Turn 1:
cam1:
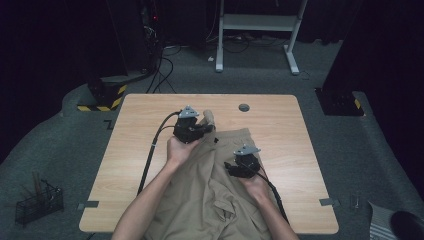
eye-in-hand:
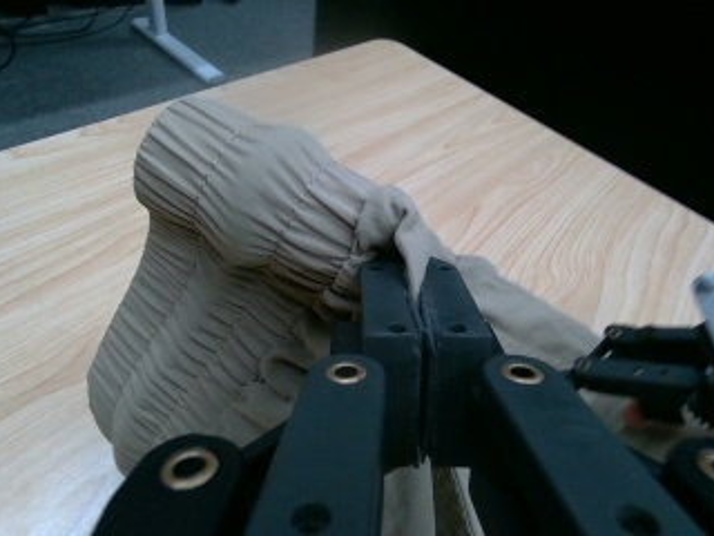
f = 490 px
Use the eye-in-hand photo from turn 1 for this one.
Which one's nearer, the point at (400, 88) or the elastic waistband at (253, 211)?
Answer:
the elastic waistband at (253, 211)
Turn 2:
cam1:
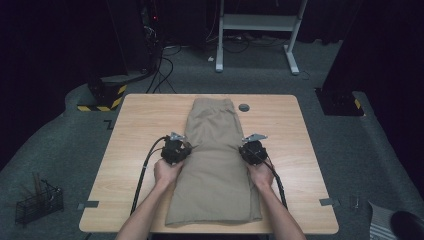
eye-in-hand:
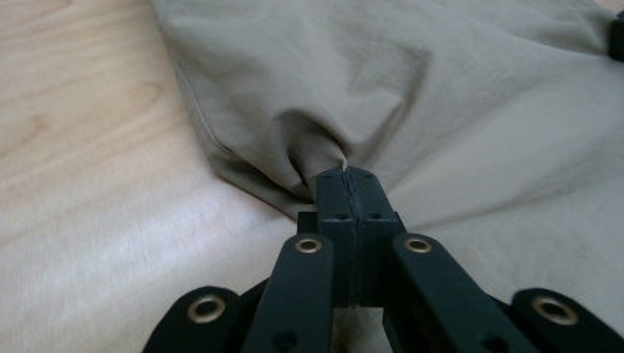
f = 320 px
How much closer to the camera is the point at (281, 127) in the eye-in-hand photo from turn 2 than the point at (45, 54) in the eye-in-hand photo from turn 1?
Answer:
58.8 inches
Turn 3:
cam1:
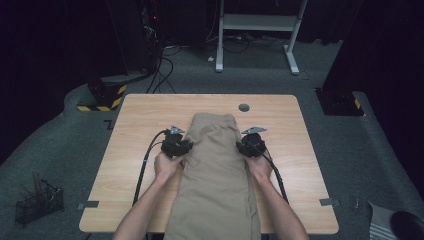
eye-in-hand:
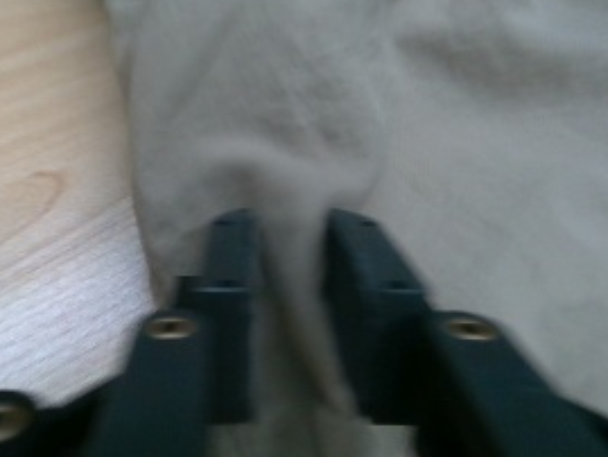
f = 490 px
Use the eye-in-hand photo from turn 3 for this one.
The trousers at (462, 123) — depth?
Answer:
6.5 inches
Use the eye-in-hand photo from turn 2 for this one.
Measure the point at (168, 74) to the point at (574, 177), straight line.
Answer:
6.7 inches
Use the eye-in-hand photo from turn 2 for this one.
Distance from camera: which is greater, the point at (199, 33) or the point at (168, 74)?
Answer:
the point at (168, 74)
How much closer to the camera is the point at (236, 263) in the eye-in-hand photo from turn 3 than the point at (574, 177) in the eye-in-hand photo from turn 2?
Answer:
1.7 inches
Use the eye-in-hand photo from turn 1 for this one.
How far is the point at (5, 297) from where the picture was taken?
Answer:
10.0 inches
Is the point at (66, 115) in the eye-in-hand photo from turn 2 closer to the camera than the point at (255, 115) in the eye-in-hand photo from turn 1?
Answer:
yes
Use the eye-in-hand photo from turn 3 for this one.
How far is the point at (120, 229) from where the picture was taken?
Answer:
4.9 inches
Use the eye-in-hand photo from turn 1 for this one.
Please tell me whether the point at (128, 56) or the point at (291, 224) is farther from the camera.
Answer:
the point at (128, 56)
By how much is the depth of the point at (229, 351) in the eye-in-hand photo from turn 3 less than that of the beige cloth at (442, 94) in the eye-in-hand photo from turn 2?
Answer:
2.2 inches
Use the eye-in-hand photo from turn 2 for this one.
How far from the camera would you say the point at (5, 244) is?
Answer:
3.8 inches
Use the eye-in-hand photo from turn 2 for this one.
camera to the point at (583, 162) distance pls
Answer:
5.1 inches
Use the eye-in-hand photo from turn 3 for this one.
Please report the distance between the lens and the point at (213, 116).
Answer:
4.7 inches
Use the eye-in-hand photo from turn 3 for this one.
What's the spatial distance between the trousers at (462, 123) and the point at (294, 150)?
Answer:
2.9 inches
